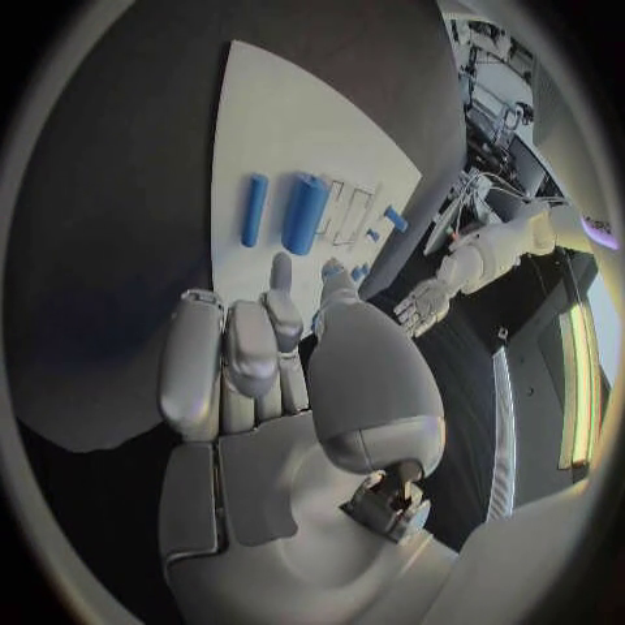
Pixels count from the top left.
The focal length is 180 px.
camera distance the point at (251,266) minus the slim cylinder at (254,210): 6cm
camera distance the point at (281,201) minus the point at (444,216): -105cm
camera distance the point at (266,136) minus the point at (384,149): -8cm
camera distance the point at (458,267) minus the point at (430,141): 9cm
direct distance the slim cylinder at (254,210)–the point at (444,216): 176cm
